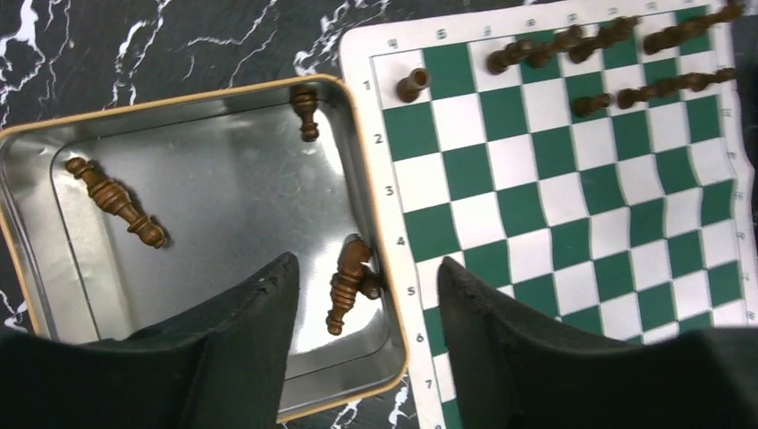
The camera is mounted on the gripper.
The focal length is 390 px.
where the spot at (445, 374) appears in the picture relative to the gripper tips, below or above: below
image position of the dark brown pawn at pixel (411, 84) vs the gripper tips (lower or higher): higher
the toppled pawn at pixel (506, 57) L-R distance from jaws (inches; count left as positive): -3.7
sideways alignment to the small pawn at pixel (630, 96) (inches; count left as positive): -8.1
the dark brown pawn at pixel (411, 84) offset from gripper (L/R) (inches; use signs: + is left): -1.1
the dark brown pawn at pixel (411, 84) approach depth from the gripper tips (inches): 5.5
